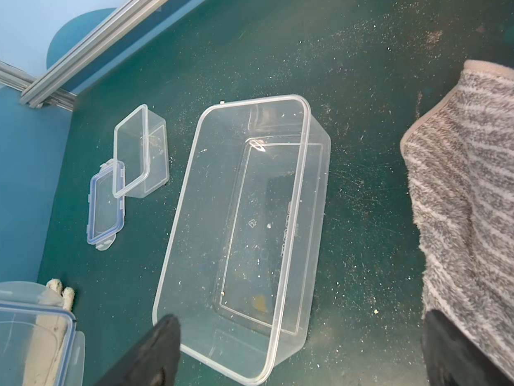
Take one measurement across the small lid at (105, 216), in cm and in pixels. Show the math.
Real span ≈ 16.7 cm
Endpoints: (104, 249), (109, 160)
Apparent span = √((109 − 104)² + (249 − 160)²) = 89 px
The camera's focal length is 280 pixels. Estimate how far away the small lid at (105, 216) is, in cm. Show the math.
Depth = focal length × real span / apparent span = 280 × 16.7 / 89 = 52.5 cm
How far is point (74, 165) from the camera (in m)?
0.642
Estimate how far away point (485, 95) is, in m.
0.203
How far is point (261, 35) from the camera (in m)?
0.439
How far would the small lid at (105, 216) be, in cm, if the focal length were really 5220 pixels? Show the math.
Depth = focal length × real span / apparent span = 5220 × 16.7 / 89 = 979.5 cm
